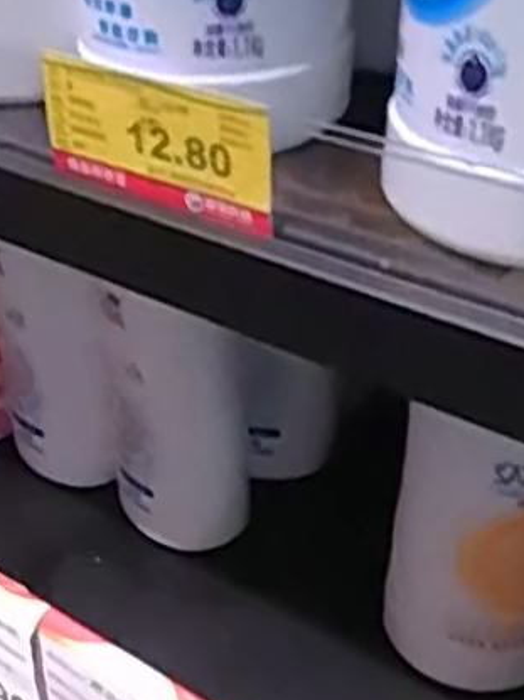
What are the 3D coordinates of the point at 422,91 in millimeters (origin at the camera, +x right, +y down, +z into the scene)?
(43, -70, 302)

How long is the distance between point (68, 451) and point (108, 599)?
11.3 centimetres

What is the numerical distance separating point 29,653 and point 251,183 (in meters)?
0.333

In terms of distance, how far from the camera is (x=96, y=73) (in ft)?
1.099

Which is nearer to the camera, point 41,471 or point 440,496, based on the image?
point 440,496

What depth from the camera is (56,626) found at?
0.526m

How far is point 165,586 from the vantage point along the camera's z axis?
0.599 metres

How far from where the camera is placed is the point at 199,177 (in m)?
0.328

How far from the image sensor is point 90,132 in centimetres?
34.6

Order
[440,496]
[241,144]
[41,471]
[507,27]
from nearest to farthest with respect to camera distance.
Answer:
[507,27]
[241,144]
[440,496]
[41,471]

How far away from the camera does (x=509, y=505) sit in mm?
472

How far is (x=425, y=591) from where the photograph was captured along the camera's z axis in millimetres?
515

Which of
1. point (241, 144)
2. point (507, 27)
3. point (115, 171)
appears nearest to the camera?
point (507, 27)

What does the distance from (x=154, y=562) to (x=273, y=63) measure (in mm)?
353

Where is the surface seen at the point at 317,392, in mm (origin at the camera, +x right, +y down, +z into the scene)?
(33, 25, 630)

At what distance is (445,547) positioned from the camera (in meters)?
0.497

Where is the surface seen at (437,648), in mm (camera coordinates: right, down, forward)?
(88, 150, 527)

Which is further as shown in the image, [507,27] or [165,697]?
[165,697]

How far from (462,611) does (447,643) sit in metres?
0.023

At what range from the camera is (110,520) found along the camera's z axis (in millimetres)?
649

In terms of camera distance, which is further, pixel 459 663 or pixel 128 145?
pixel 459 663

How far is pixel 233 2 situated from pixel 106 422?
1.127ft

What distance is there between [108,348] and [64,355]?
0.062 metres
